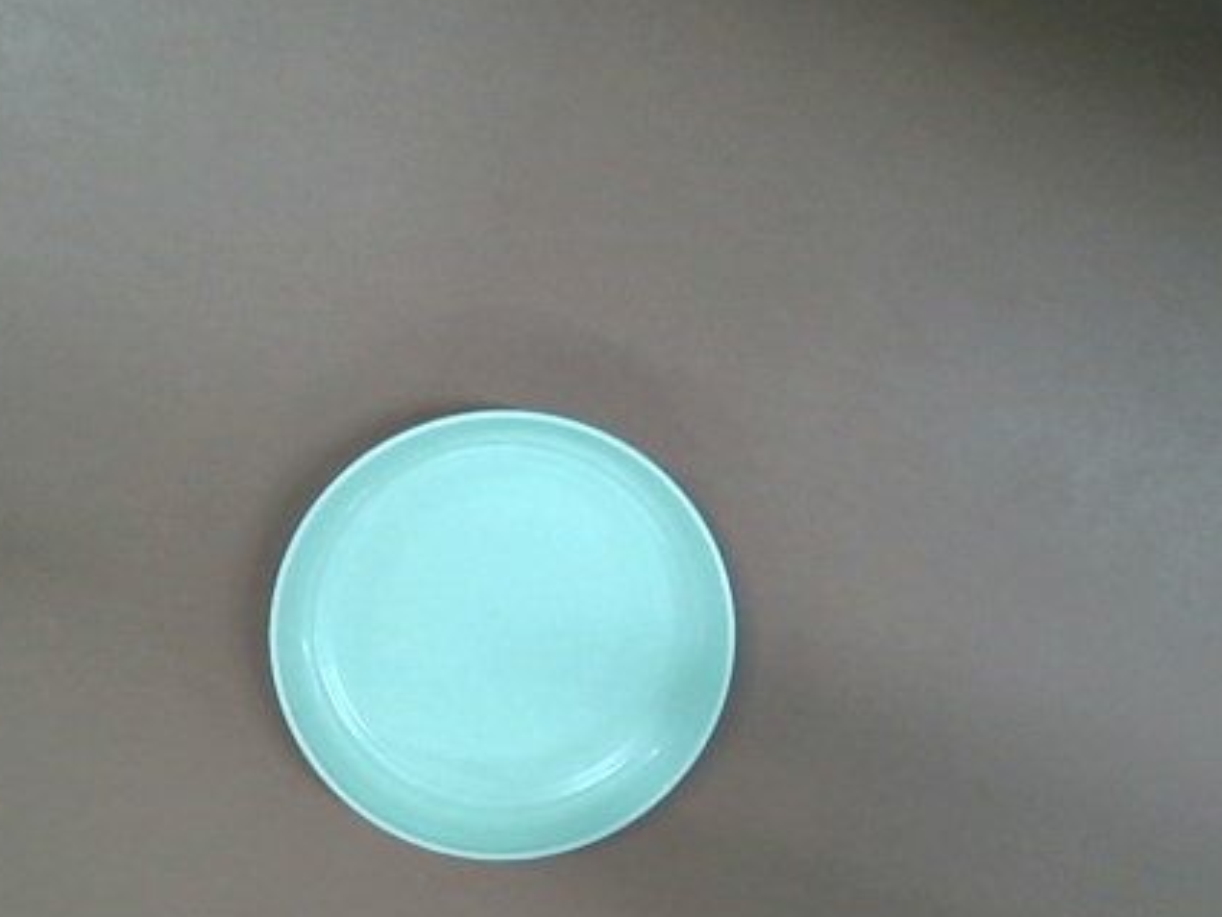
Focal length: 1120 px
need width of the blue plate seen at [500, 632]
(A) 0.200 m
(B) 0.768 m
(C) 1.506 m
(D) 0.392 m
(A) 0.200 m
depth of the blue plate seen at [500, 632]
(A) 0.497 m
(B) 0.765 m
(A) 0.497 m
